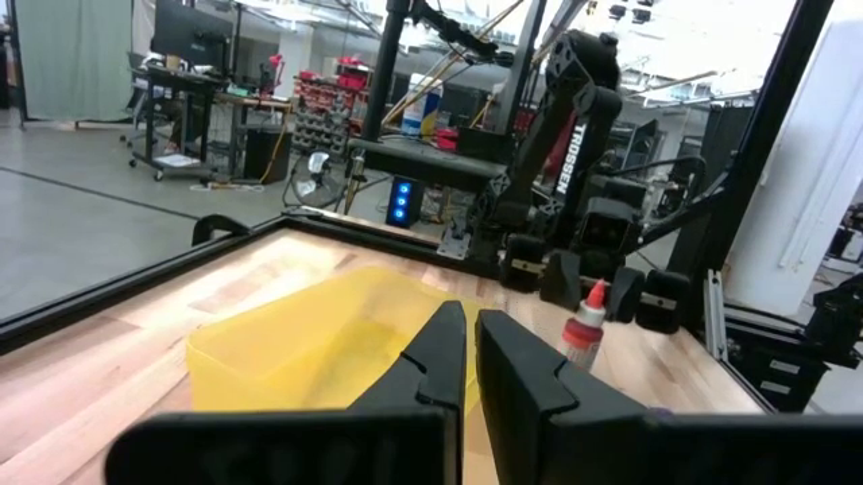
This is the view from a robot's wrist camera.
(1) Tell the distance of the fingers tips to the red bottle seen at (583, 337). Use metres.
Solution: 0.312 m
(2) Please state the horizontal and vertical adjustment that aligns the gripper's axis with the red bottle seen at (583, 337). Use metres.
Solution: right: 0.121 m / down: 0.154 m
